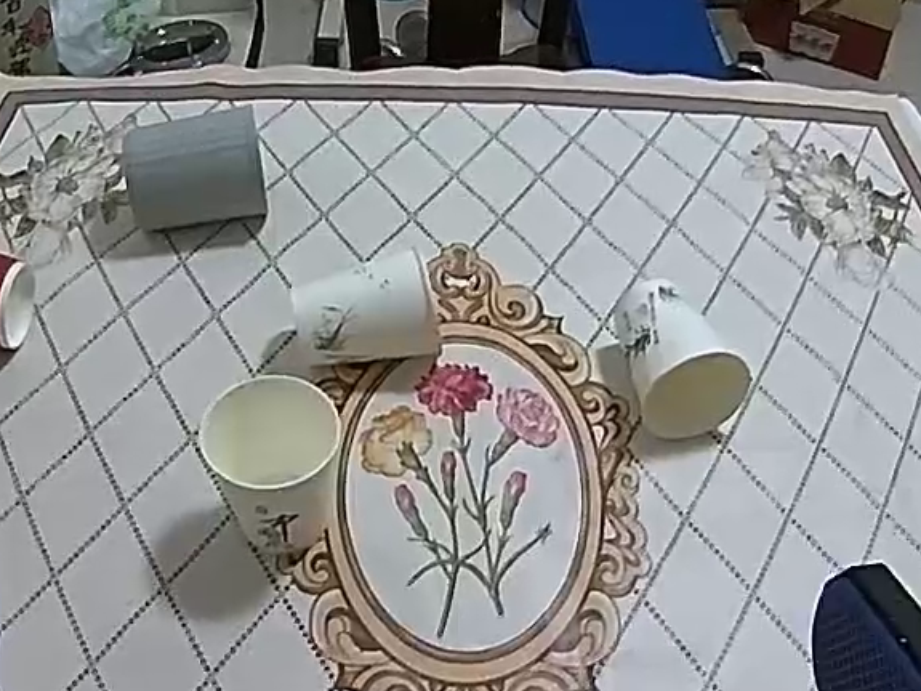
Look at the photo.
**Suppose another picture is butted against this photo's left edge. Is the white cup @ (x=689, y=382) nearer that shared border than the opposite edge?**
No

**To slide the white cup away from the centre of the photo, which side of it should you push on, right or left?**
Left

